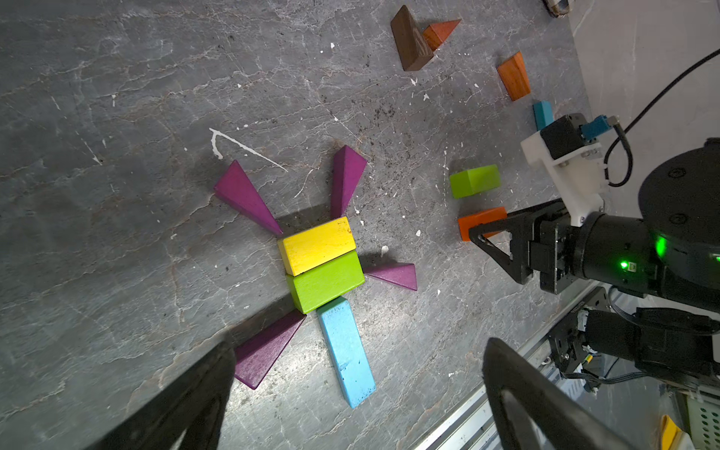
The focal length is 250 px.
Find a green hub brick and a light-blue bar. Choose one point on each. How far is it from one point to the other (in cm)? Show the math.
Green hub brick: pixel (327, 282), depth ~ 21.0 cm
Light-blue bar: pixel (347, 351), depth ~ 22.8 cm
Gap in the image plane ~ 6.5 cm
Depth gap = 22.8 - 21.0 = 1.8 cm
Distance = sqrt(gap in the image plane**2 + depth gap**2) = sqrt(6.5**2 + 1.8**2) = 6.7 cm
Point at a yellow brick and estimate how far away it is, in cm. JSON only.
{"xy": [317, 246], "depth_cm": 21.0}
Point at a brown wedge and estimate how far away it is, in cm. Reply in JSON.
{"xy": [409, 38], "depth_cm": 29.7}
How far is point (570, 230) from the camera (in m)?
0.23
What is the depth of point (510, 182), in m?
0.39
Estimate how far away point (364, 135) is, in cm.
27.8
